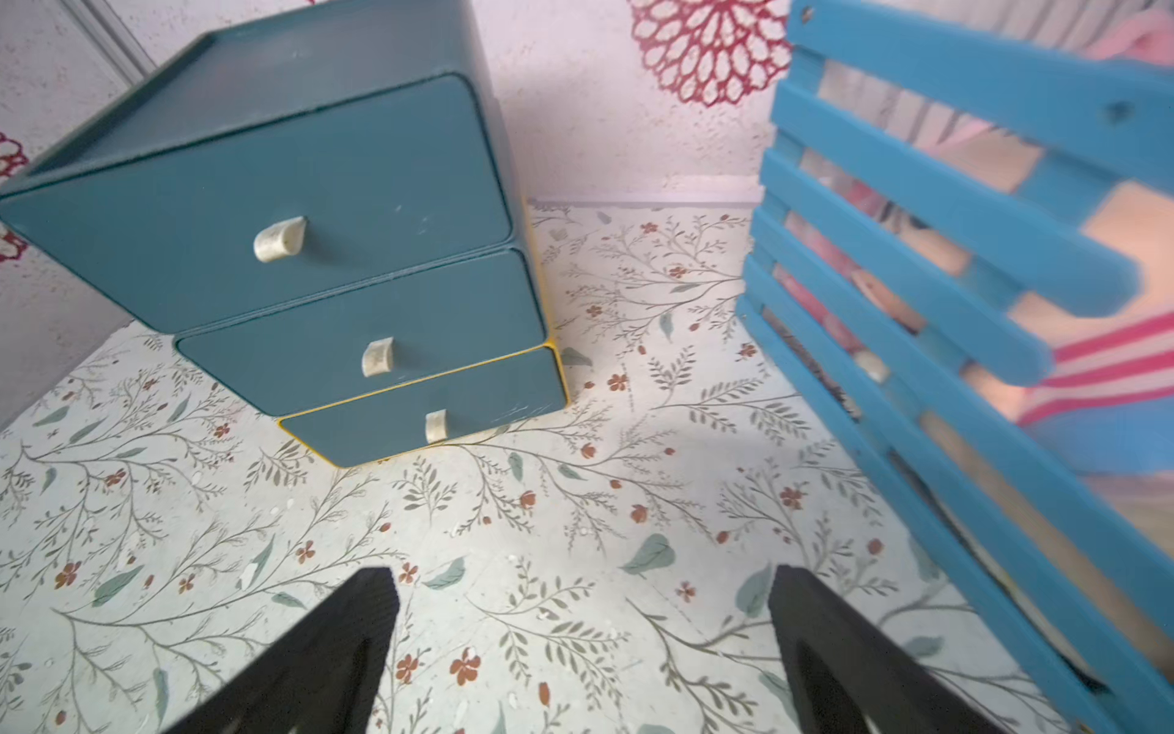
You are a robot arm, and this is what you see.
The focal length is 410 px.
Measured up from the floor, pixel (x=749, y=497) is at 0.0 inches.
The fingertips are 6.7 inches off the floor.
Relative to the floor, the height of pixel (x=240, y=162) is 8.5 inches.
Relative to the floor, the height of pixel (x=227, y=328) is 5.9 inches.
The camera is 10.8 inches above the floor.
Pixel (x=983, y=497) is 2.3 inches above the floor.
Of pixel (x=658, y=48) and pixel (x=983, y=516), pixel (x=658, y=48) is higher.
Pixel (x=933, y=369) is 3.8 inches above the floor.
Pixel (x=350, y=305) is 5.7 inches above the floor.
